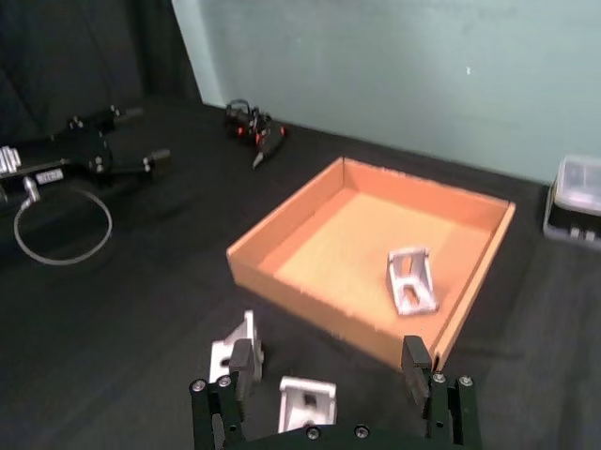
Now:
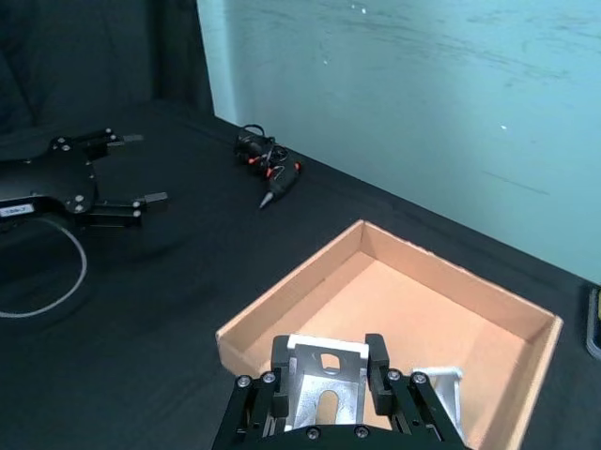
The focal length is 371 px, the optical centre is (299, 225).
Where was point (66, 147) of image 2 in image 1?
[80, 124]
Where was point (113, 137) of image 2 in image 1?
[117, 113]
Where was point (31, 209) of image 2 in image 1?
[61, 175]
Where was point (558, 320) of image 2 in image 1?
[511, 208]
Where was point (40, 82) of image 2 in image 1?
[42, 95]
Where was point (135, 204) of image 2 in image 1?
[145, 161]
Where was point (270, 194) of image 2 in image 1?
[261, 155]
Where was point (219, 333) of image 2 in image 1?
[228, 252]
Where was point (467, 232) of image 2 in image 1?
[438, 162]
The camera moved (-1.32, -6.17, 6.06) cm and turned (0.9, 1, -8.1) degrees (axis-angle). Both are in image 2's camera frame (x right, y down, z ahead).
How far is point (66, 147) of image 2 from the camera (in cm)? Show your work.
In image 1: (80, 124)
Lens distortion: small
Without the rotation = (80, 124) rotated by (-0.9, -1, 8.1) degrees = (88, 99)
Shift in y = 99 - 147 = -48 px
Pixels from centre = 99 - 225 = -126 px
Depth = (focal length * move down - pixels from centre * move ahead) / shift = (371 * (-6.17) - (-126) * 6.06) / (-48) = (-2289.07 - (-763.56)) / (-48) = -1525.51 / (-48) = 31.8 cm
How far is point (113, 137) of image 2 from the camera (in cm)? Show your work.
In image 1: (117, 113)
Lens distortion: small
Without the rotation = (117, 113) rotated by (-0.9, -1, 8.1) degrees = (127, 93)
Shift in y = 93 - 137 = -44 px
Pixels from centre = 93 - 225 = -132 px
Depth = (focal length * move down - pixels from centre * move ahead) / shift = (371 * (-6.17) - (-132) * 6.06) / (-44) = (-2289.07 - (-799.92)) / (-44) = -1489.15 / (-44) = 33.8 cm
